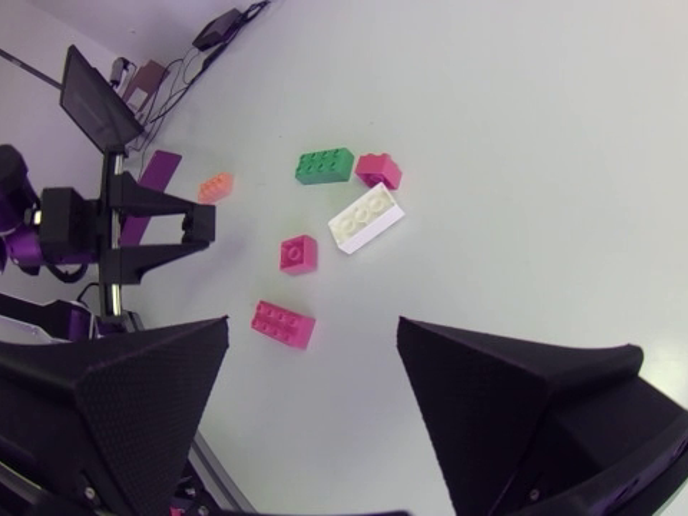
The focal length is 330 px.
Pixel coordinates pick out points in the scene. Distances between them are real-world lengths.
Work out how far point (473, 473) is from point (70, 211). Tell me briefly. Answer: About 26.3 cm apart.
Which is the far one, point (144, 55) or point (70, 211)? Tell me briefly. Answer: Point (144, 55), I'd say.
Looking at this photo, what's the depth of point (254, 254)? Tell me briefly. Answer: Point (254, 254) sits about 38.2 cm away.
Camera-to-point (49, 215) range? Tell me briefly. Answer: It's about 15.7 cm away.
